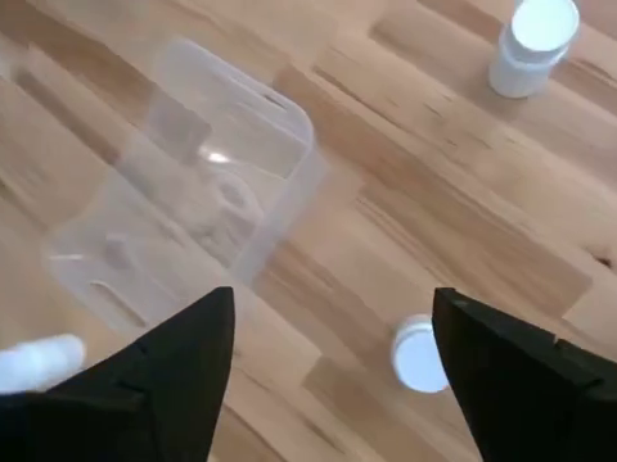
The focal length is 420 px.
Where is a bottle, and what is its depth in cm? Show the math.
Location: (537, 36)
Endpoints: (503, 31), (560, 59)
Size in the image = sqrt((560 - 503)^2 + (59 - 31)^2) = 64 px
Actual size: about 3.8 cm
Depth = focal length * actual size / size in the image = 420 * 3.8 / 64 = 24.9 cm
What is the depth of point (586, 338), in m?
0.281
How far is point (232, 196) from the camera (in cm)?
35.3
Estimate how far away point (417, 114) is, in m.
0.317
